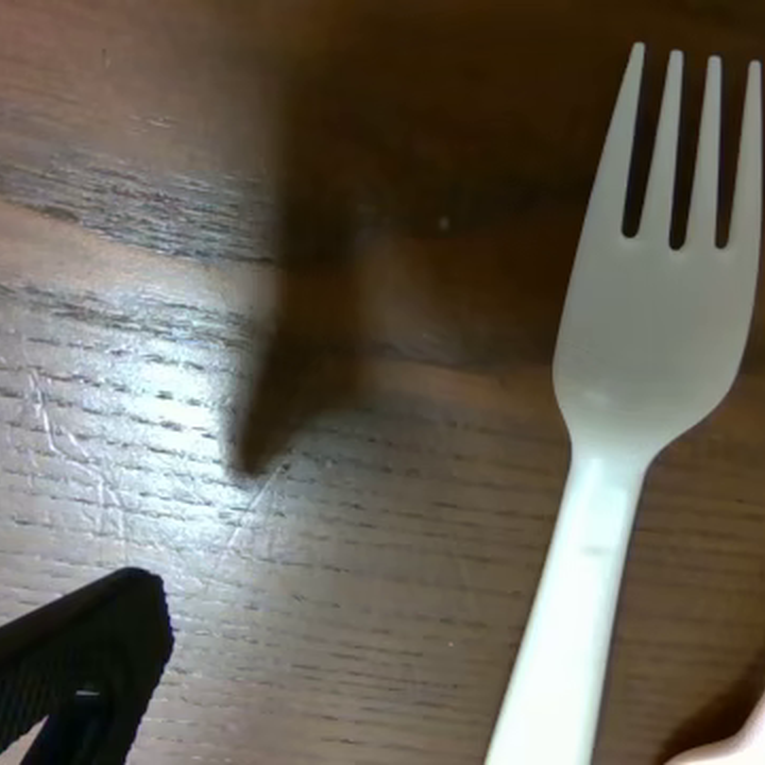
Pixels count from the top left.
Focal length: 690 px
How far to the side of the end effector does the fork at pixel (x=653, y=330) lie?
Right 0.9 in

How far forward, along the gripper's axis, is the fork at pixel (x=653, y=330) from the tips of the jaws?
0.6 in

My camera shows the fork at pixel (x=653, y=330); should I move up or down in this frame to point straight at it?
Up

